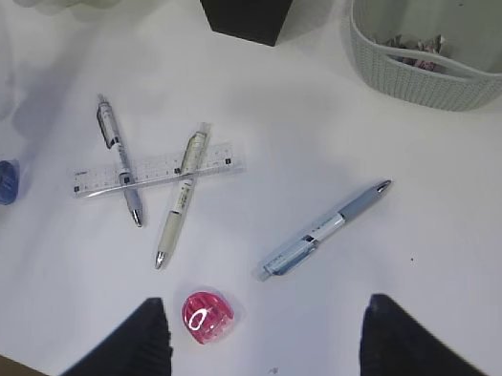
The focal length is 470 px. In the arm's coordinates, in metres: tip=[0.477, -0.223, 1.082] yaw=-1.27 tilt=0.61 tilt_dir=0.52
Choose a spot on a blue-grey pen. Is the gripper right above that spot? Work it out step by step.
Blue-grey pen: pixel (291, 257)
Spot straight below the gripper: (306, 295)
Error right in the picture: about -0.011 m
Error up in the picture: about 0.034 m
Picture right, in the arm's axes = (cos(yaw), sin(yaw)) = (cos(-1.27), sin(-1.27)) = (0.296, -0.955)
Picture up, in the arm's axes = (-sin(yaw), cos(yaw)) = (0.955, 0.296)
Move = error right * picture right + error up * picture up = -0.011 * (0.296, -0.955) + 0.034 * (0.955, 0.296) = (0.029, 0.021) m
Target = tip + move = (0.477, -0.223) + (0.029, 0.021) = (0.506, -0.202) m
Distance to move = sqrt(0.029^2 + 0.021^2) = 0.036 m
Lined up (within 0.02 m)? 0.036 >= 0.02, so no
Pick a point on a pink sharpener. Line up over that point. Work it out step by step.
Pink sharpener: pixel (208, 315)
Spot straight below the gripper: (306, 295)
Error right in the picture: about -0.083 m
Error up in the picture: about -0.016 m
Picture right, in the arm's axes = (cos(yaw), sin(yaw)) = (cos(-1.27), sin(-1.27)) = (0.296, -0.955)
Picture up, in the arm's axes = (-sin(yaw), cos(yaw)) = (0.955, 0.296)
Move = error right * picture right + error up * picture up = -0.083 * (0.296, -0.955) + (-0.016) * (0.955, 0.296) = (-0.040, 0.075) m
Target = tip + move = (0.477, -0.223) + (-0.040, 0.075) = (0.437, -0.148) m
Distance to move = sqrt((-0.040)^2 + 0.075^2) = 0.085 m
Lined up already (within 0.02 m)? 0.085 >= 0.02, so no
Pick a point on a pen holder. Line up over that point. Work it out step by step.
Pen holder: pixel (249, 19)
Spot straight below the gripper: (306, 295)
Error right in the picture: about -0.048 m
Error up in the picture: about 0.263 m
Picture right, in the arm's axes = (cos(yaw), sin(yaw)) = (cos(-1.27), sin(-1.27)) = (0.296, -0.955)
Picture up, in the arm's axes = (-sin(yaw), cos(yaw)) = (0.955, 0.296)
Move = error right * picture right + error up * picture up = -0.048 * (0.296, -0.955) + 0.263 * (0.955, 0.296) = (0.237, 0.124) m
Target = tip + move = (0.477, -0.223) + (0.237, 0.124) = (0.714, -0.099) m
Distance to move = sqrt(0.237^2 + 0.124^2) = 0.267 m
Lined up already (within 0.02 m)? 0.267 >= 0.02, so no
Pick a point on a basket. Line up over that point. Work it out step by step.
Basket: pixel (495, 37)
Spot straight below the gripper: (306, 295)
Error right in the picture: about 0.183 m
Error up in the picture: about 0.240 m
Picture right, in the arm's axes = (cos(yaw), sin(yaw)) = (cos(-1.27), sin(-1.27)) = (0.296, -0.955)
Picture up, in the arm's axes = (-sin(yaw), cos(yaw)) = (0.955, 0.296)
Move = error right * picture right + error up * picture up = 0.183 * (0.296, -0.955) + 0.240 * (0.955, 0.296) = (0.283, -0.104) m
Target = tip + move = (0.477, -0.223) + (0.283, -0.104) = (0.760, -0.327) m
Distance to move = sqrt(0.283^2 + (-0.104)^2) = 0.302 m
Lined up already (within 0.02 m)? 0.302 >= 0.02, so no
